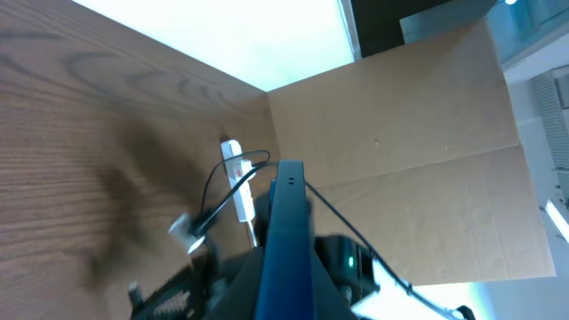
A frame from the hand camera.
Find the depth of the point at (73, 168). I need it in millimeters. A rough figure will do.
around 362 millimeters
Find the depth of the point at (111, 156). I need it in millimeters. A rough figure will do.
around 419 millimeters
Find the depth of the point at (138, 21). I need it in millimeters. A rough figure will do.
around 504 millimeters
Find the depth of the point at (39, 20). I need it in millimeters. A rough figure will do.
around 365 millimeters
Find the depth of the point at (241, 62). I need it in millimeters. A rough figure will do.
around 800 millimeters
